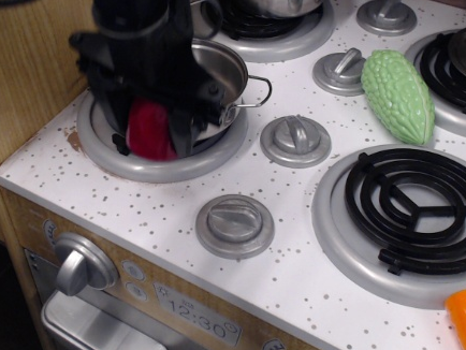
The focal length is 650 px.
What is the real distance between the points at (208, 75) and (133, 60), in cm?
4.3
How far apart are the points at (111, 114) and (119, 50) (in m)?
0.07
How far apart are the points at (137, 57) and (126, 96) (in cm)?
7.4
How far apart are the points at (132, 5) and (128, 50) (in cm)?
3.7
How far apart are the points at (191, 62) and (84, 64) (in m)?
0.07
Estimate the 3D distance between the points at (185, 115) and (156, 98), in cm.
2.8
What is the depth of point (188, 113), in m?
0.37
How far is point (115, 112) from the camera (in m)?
0.42
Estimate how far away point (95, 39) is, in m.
0.39
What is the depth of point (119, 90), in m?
0.41
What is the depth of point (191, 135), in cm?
38.5
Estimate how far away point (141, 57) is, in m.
0.35
